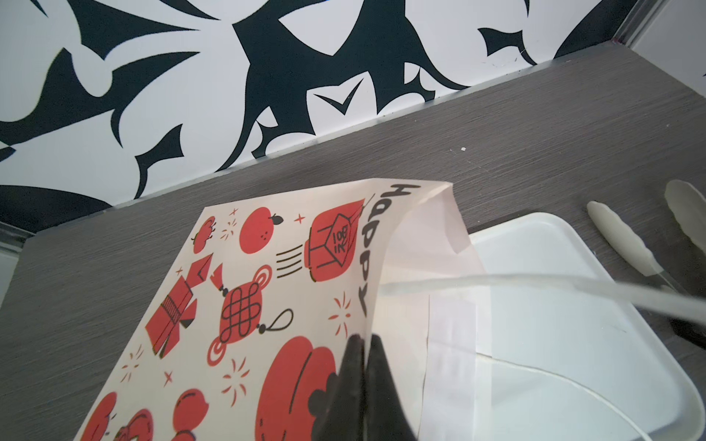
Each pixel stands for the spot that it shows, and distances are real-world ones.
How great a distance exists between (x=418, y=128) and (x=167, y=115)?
15.23 inches

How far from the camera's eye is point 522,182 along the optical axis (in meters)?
0.356

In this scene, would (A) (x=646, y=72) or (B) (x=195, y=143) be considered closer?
(B) (x=195, y=143)

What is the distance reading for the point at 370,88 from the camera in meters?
0.424

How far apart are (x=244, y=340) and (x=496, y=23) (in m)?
0.534

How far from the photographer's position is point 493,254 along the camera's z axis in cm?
30.8

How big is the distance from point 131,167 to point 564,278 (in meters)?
0.634

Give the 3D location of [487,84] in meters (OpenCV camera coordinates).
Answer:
(0.240, -0.224, 0.468)

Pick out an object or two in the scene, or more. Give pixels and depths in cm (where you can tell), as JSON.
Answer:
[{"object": "flat white tray", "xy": [573, 324], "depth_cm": 26.6}, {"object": "paper bag", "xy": [267, 286], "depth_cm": 17.3}, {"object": "white cord handle", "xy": [535, 284]}]

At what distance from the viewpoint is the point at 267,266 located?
184 mm

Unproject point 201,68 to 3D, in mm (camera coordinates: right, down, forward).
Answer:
(-213, -176, 326)

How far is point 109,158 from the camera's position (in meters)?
0.377

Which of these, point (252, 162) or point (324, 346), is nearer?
point (324, 346)

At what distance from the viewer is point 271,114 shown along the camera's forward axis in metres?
0.405

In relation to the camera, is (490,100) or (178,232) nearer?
(178,232)

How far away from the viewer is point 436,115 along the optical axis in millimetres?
436

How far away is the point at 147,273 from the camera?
0.347m

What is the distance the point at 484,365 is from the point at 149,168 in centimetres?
54.6
